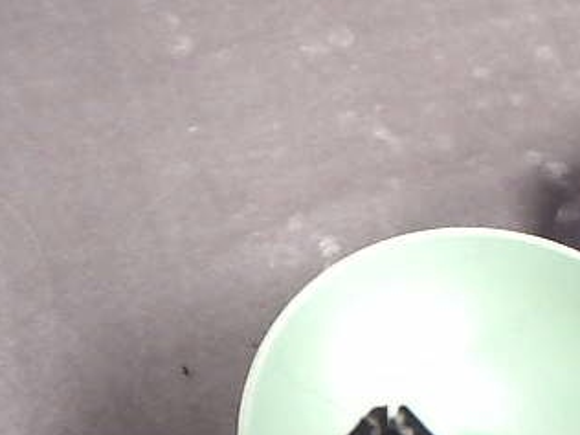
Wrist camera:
> Depth of the point at [279, 248] from the viewer?
a: 380 mm
b: 211 mm
a
> What distance separates the point at [446, 223] from the camera?
a: 728 mm
b: 388 mm
c: 207 mm
b
> Of the point at [11, 46] and the point at [272, 298], which lies nearer to the camera?
a: the point at [272, 298]
b: the point at [11, 46]
a
> What's the range from the camera to the point at [577, 118]?
a: 1172 mm
b: 265 mm
c: 435 mm
d: 714 mm
c
> Give the depth of the point at [182, 35] relative to the camera.
a: 243 mm
b: 124 mm
c: 479 mm
c
> What is the Euclidean distance between the point at [279, 248] and the point at [577, 118]?
a: 180 mm
b: 278 mm
a
> Looking at this photo, what's the depth of the point at [474, 180]?
a: 209 mm
b: 406 mm
b
